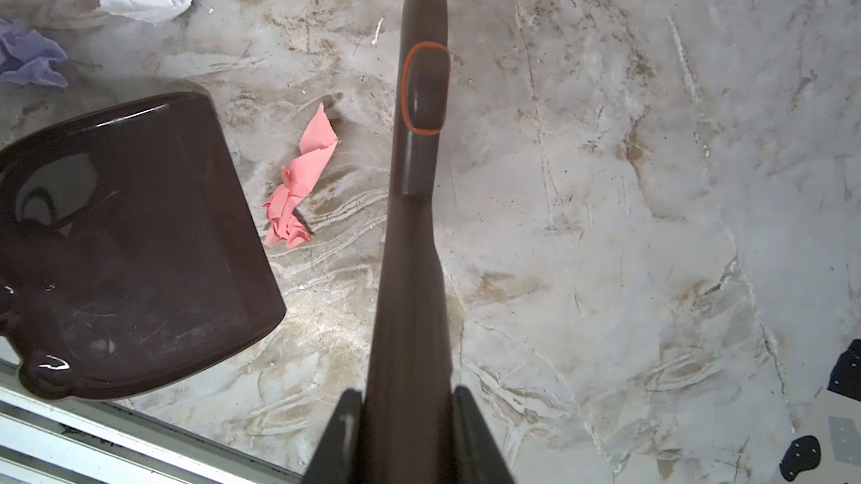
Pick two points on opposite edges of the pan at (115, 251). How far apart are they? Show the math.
Physical size ≈ 15.6 cm
Opposite edges: (32, 133), (127, 397)
Apparent size = √((127 - 32)² + (397 - 133)²) = 281 px
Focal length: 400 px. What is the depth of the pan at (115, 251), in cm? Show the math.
Distance from the camera = focal length · physical size / apparent size = 400 · 15.6 / 281 = 22.2 cm
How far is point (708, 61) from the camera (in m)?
0.309
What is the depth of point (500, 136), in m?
0.296
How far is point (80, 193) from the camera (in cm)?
22.9
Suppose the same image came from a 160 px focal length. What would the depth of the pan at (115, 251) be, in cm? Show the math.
Distance from the camera = focal length · physical size / apparent size = 160 · 15.6 / 281 = 8.9 cm
